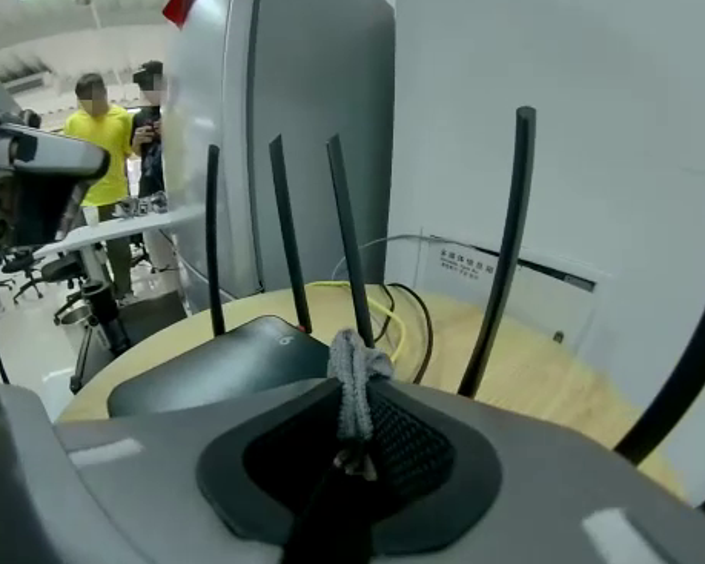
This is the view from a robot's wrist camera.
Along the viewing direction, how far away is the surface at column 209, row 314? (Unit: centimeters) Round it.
Around 30 centimeters.

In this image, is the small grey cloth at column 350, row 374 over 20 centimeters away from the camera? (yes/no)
no

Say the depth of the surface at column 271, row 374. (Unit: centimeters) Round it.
About 16 centimeters from the camera.

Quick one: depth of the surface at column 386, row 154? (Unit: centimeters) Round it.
It's roughly 63 centimeters from the lens.

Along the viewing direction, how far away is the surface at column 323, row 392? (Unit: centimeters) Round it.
About 9 centimeters from the camera.

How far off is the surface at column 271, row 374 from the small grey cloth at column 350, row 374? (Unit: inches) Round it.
Best guess: 3 inches.

